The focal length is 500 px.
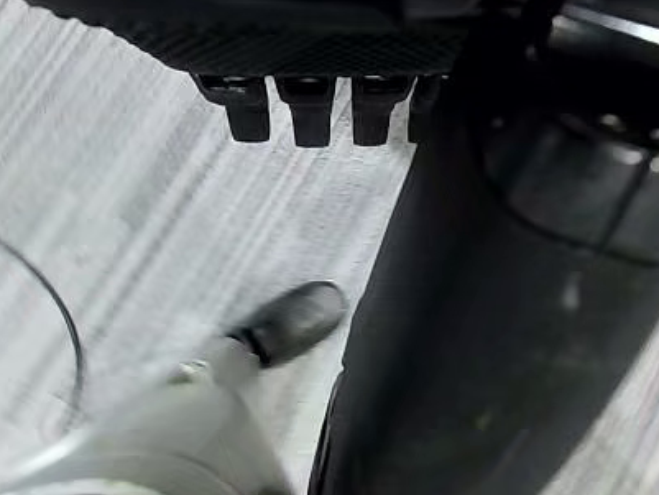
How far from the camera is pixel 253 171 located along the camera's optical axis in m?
0.601

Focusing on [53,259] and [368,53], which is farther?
[53,259]

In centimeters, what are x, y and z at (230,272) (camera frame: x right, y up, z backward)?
(-11.5, -2.8, -59.5)

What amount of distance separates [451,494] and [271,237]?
53.2 cm

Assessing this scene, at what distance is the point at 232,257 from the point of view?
59.6cm

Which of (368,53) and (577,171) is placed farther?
(368,53)

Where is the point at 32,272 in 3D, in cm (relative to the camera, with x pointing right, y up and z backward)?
(-34.5, -2.7, -59.8)

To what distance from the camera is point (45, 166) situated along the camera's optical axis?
0.606 metres

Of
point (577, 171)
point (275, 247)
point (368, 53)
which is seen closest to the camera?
point (577, 171)

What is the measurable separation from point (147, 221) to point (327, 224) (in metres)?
0.215

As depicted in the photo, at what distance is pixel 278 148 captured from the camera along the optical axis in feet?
1.976

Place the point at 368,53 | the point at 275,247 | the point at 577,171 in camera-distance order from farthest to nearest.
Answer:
the point at 275,247
the point at 368,53
the point at 577,171

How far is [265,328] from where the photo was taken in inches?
22.11

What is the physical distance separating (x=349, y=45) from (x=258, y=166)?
1.798 feet

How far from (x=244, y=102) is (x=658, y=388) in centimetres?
66.6

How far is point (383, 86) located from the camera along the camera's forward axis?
0.115 m

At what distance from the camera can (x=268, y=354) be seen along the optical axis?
22.01 inches

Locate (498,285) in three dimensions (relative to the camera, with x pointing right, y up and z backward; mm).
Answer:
(18, -4, -51)

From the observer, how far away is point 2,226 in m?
0.602

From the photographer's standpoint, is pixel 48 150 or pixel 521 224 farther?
pixel 48 150

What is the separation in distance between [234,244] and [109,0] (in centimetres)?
54.7

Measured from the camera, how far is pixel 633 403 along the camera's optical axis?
601 mm

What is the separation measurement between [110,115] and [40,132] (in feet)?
0.282
